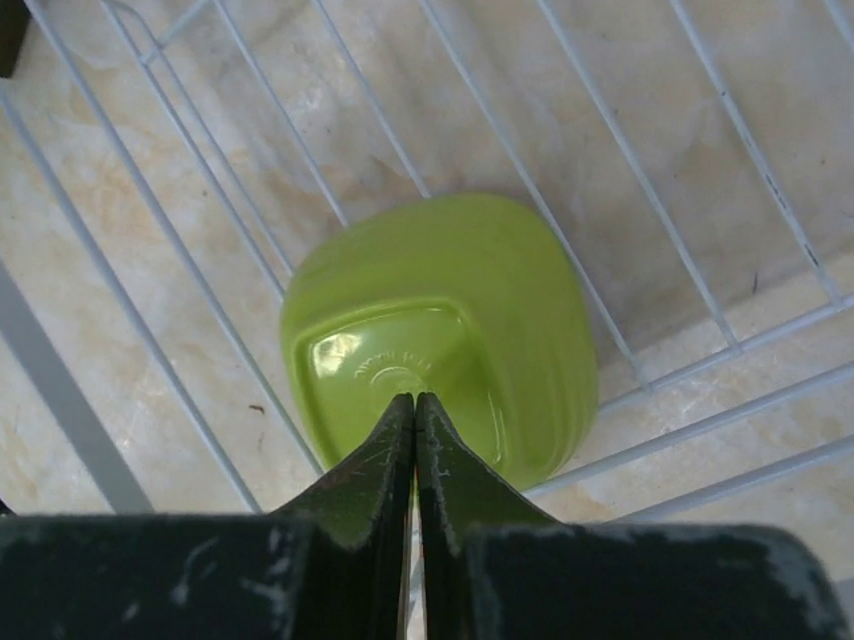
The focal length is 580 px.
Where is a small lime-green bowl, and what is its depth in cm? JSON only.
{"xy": [433, 307], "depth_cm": 15.0}
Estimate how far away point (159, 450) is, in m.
0.291
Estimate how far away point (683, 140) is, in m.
0.189
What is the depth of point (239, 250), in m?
0.249
